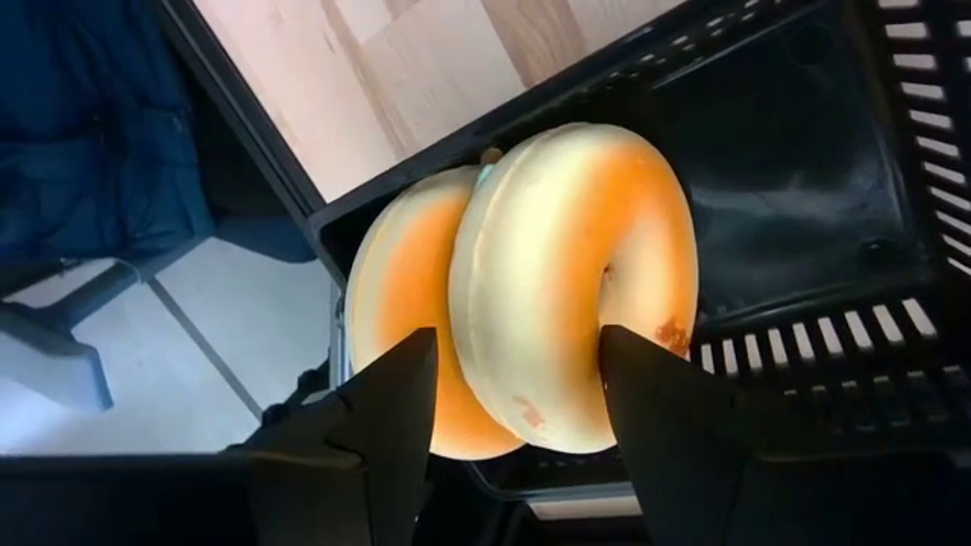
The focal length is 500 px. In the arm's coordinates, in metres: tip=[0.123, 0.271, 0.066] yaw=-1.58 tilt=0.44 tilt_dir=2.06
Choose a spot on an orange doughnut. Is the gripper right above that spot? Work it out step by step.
Orange doughnut: at (584, 288)
Spot straight below the gripper: (529, 355)
Gap right in the image ~ 0.008 m
Gap up in the image ~ 0.013 m
Image right, in the arm's axes = (cos(yaw), sin(yaw)) = (cos(-1.58), sin(-1.58)) = (-0.009, -1.000)
Image up, in the arm's axes = (-sin(yaw), cos(yaw)) = (1.000, -0.009)
Move = gap right * image right + gap up * image up = 0.008 * (-0.009, -1.000) + 0.013 * (1.000, -0.009) = (0.013, -0.008) m
New position = tip + move = (0.123, 0.271) + (0.013, -0.008) = (0.136, 0.263) m
Distance to move = sqrt(0.013**2 + (-0.008)**2) = 0.015 m
Lined up (within 0.02 m)? 0.015 < 0.02, so yes
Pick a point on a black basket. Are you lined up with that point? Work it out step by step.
Black basket: at (788, 228)
Spot straight below the gripper: (529, 355)
Gap right in the image ~ 0.057 m
Gap up in the image ~ 0.006 m
Image right, in the arm's axes = (cos(yaw), sin(yaw)) = (cos(-1.58), sin(-1.58)) = (-0.009, -1.000)
Image up, in the arm's axes = (-sin(yaw), cos(yaw)) = (1.000, -0.009)
Move = gap right * image right + gap up * image up = 0.057 * (-0.009, -1.000) + 0.006 * (1.000, -0.009) = (0.005, -0.057) m
New position = tip + move = (0.123, 0.271) + (0.005, -0.057) = (0.128, 0.214) m
Distance to move = sqrt(0.005**2 + (-0.057)**2) = 0.057 m
Lined up (within 0.02 m)? 0.057 >= 0.02, so no
